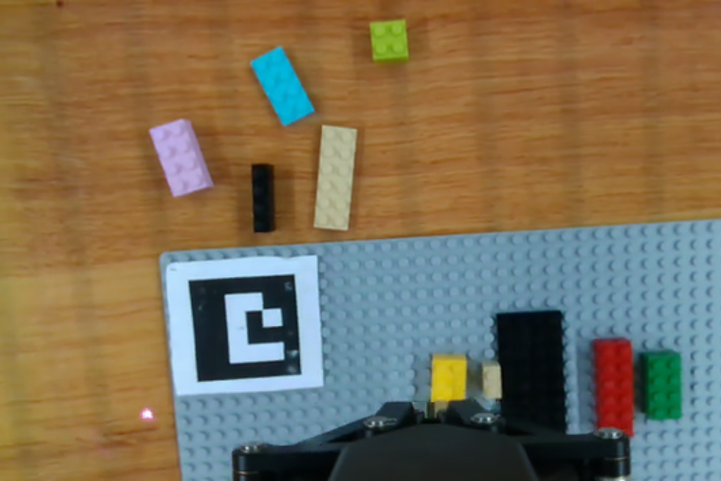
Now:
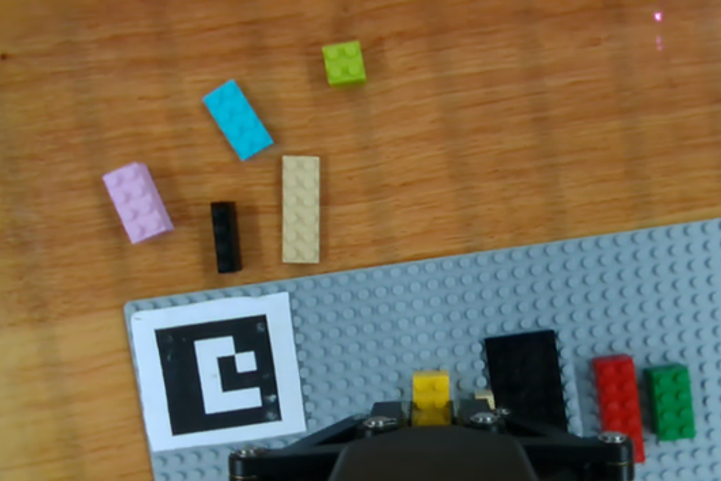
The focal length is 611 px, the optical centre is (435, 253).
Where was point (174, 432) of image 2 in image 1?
[199, 379]
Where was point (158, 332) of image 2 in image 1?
[191, 283]
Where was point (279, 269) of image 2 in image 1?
[309, 233]
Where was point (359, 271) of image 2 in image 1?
[384, 241]
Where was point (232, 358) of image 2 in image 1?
[260, 313]
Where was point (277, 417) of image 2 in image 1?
[297, 371]
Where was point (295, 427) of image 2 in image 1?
[313, 381]
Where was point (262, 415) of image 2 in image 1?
[284, 368]
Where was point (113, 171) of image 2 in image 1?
[160, 126]
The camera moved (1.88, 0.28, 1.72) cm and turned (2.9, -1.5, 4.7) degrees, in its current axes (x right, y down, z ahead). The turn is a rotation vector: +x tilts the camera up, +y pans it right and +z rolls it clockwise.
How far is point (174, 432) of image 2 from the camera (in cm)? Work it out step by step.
Same point in image 1: (199, 379)
Lens distortion: small
Corrected for the turn = (199, 379) rotated by (-2.9, 1.5, -4.7) degrees = (227, 429)
Disparity in x = 227 - 174 = 53 px
Pixels from centre = 227 - 435 = -208 px
Depth = (focal length * move right - pixels from centre * move ahead) / disparity = (611 * 1.88 - (-208) * 1.72) / 53 = (1148.68 - (-357.76)) / 53 = 1506.44 / 53 = 28.4 cm
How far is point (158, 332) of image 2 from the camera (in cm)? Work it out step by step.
Same point in image 1: (191, 283)
Lens distortion: small
Corrected for the turn = (191, 283) rotated by (-2.9, 1.5, -4.7) degrees = (213, 333)
Disparity in x = 213 - 158 = 55 px
Pixels from centre = 213 - 435 = -222 px
Depth = (focal length * move right - pixels from centre * move ahead) / disparity = (611 * 1.88 - (-222) * 1.72) / 55 = (1148.68 - (-381.84)) / 55 = 1530.52 / 55 = 27.8 cm
